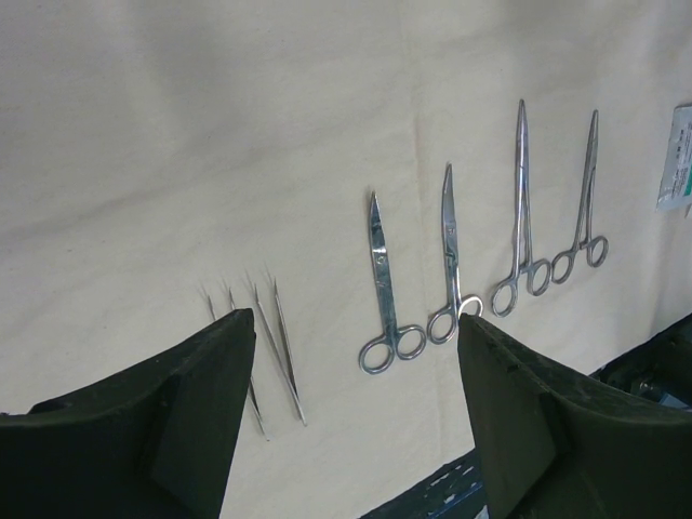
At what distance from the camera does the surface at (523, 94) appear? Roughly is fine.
0.30 metres
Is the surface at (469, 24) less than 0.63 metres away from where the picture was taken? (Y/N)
Y
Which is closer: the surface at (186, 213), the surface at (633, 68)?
The surface at (186, 213)
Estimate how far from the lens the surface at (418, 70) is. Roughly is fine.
0.26 metres
